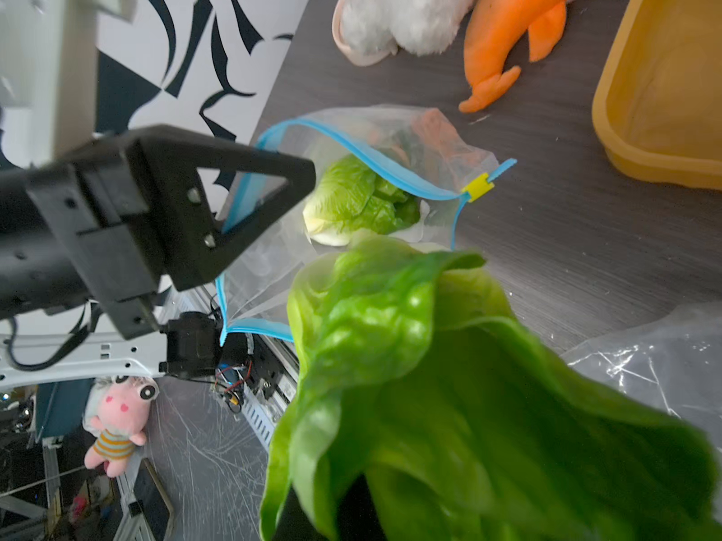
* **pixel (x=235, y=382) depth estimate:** 50 centimetres
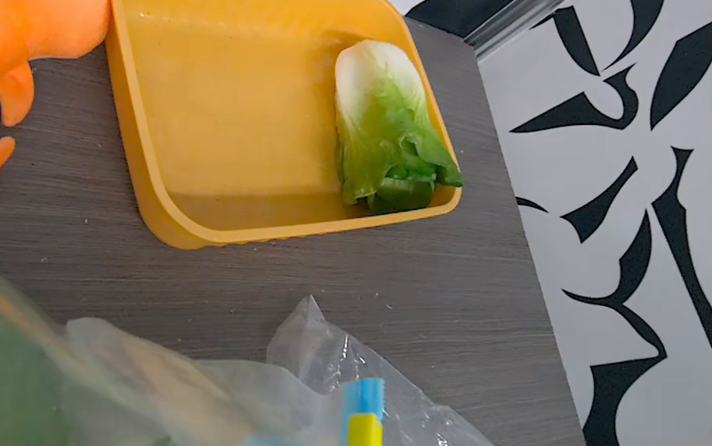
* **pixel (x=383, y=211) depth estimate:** 54 centimetres
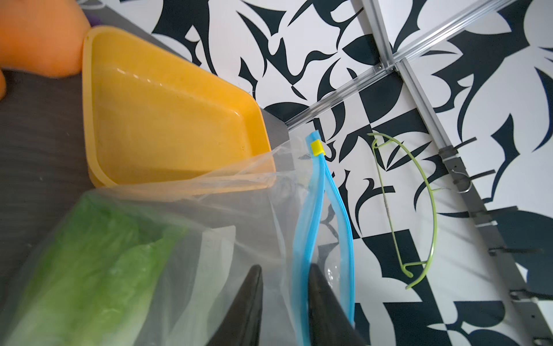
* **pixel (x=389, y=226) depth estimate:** 56 centimetres
